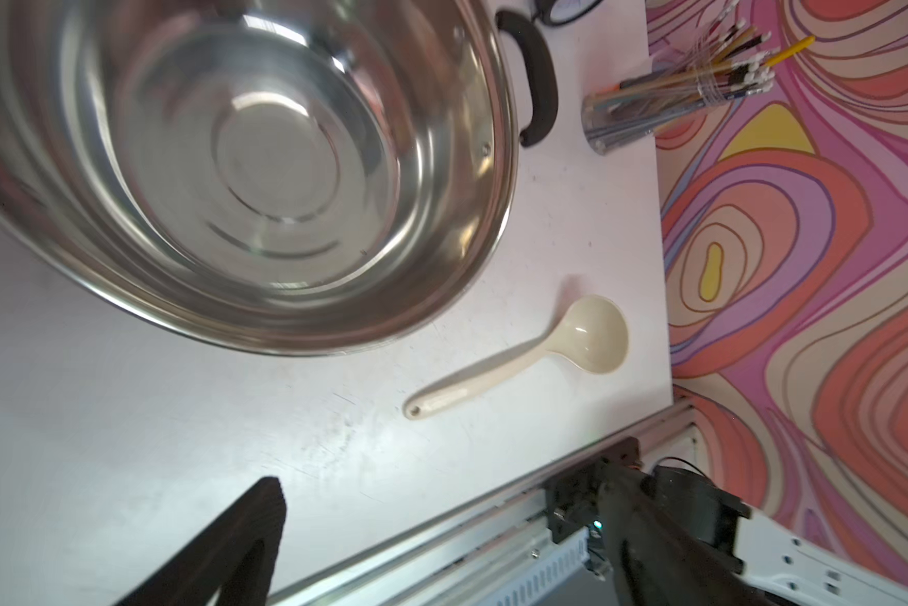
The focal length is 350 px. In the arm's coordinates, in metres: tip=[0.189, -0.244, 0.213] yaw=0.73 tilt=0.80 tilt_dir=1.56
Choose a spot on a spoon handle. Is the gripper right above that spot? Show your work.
Spoon handle: pixel (433, 400)
Spot straight below the gripper: (291, 397)
Error right in the picture ≈ 0.125 m
Error up in the picture ≈ -0.015 m
Picture right, in the arm's axes = (cos(yaw), sin(yaw)) = (cos(0.73), sin(0.73)) = (0.745, 0.667)
Picture up, in the arm's axes = (-sin(yaw), cos(yaw)) = (-0.667, 0.745)
Move = error right · picture right + error up · picture up = 0.125 · (0.745, 0.667) + (-0.015) · (-0.667, 0.745) = (0.103, 0.072) m
Target = tip + move = (0.189, -0.244) + (0.103, 0.072) = (0.292, -0.172) m
Distance to move = √(0.103² + 0.072²) = 0.126 m
Lined up (within 0.02 m)? 0.126 ≥ 0.02, so no
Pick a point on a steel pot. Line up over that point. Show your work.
Steel pot: pixel (254, 164)
Spot straight below the gripper: (291, 397)
Error right in the picture ≈ -0.031 m
Error up in the picture ≈ 0.160 m
Picture right, in the arm's axes = (cos(yaw), sin(yaw)) = (cos(0.73), sin(0.73)) = (0.745, 0.667)
Picture up, in the arm's axes = (-sin(yaw), cos(yaw)) = (-0.667, 0.745)
Move = error right · picture right + error up · picture up = -0.031 · (0.745, 0.667) + 0.160 · (-0.667, 0.745) = (-0.130, 0.099) m
Target = tip + move = (0.189, -0.244) + (-0.130, 0.099) = (0.059, -0.145) m
Distance to move = √((-0.130)² + 0.099²) = 0.163 m
Lined up to begin with (within 0.02 m)? 0.163 ≥ 0.02, so no
